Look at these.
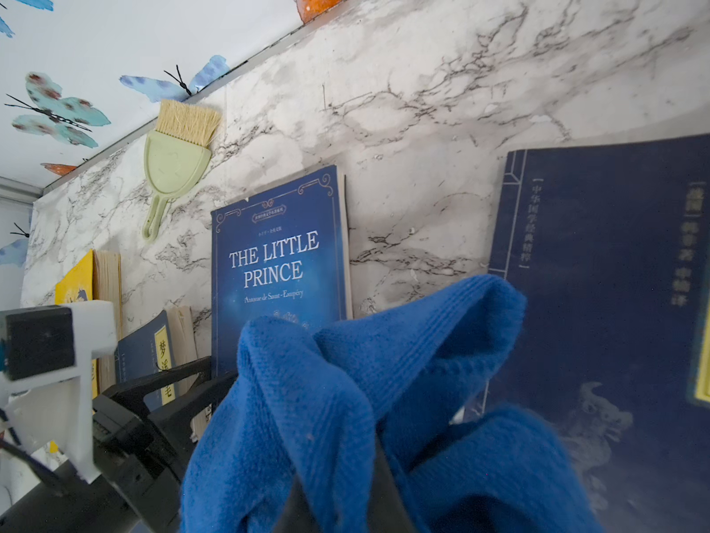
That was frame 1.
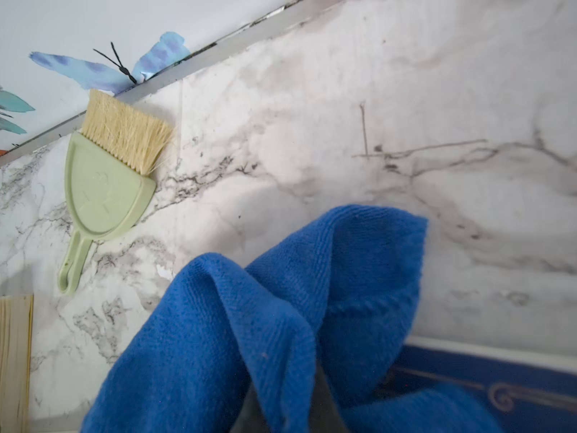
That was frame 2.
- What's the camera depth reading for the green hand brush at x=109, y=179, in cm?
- 18.6cm, roughly.
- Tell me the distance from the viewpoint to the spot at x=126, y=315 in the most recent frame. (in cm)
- Estimated at 16.9cm.
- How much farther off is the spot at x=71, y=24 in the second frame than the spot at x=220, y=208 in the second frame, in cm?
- It's 3.2cm deeper.
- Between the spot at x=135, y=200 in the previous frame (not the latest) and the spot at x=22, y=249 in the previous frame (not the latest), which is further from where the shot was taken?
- The more distant is the spot at x=22, y=249 in the previous frame (not the latest).
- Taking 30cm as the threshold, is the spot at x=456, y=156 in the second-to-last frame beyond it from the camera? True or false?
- false
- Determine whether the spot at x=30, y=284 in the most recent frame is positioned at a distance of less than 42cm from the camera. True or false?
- true
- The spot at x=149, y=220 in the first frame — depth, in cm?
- Around 34.5cm.
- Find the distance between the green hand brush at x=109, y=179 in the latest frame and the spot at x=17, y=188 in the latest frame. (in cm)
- Estimated: 20.8cm.
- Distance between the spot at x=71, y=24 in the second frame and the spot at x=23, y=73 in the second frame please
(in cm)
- I'd say 9.5cm.
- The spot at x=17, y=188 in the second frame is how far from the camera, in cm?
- Approximately 27.9cm.
